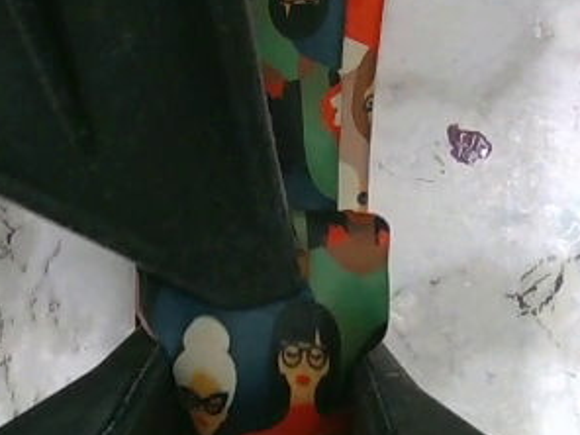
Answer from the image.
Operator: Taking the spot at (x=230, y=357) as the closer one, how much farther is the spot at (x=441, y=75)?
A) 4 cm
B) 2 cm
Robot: A)
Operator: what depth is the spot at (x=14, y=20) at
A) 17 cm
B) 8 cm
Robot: B)
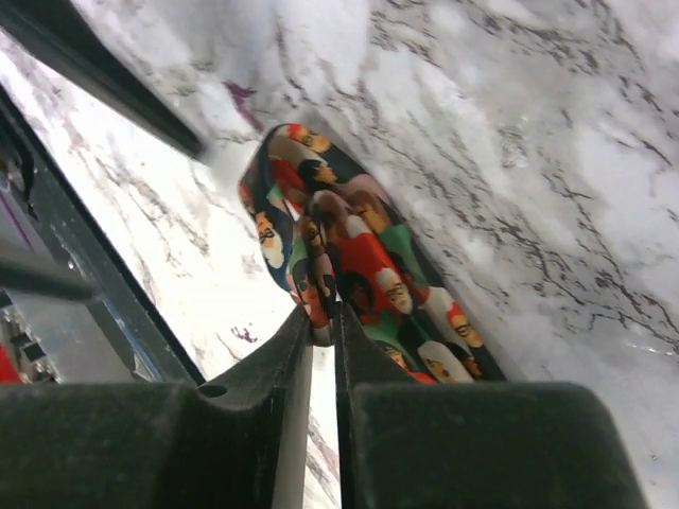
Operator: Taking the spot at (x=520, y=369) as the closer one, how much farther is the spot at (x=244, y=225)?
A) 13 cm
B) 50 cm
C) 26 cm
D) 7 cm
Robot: D)
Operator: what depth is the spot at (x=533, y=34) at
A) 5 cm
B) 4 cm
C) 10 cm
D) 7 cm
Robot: C)
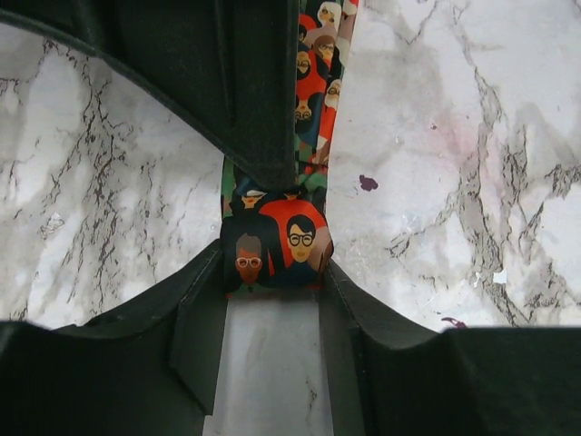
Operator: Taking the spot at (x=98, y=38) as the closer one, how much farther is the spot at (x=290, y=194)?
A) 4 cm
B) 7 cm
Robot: A)
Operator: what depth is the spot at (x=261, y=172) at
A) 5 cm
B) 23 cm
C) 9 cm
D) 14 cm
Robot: D)
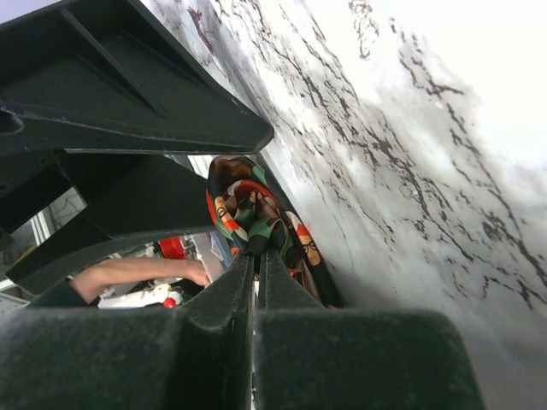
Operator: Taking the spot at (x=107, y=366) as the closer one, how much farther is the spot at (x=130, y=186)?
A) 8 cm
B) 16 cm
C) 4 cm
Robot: B)
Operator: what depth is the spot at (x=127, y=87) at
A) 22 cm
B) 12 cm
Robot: B)
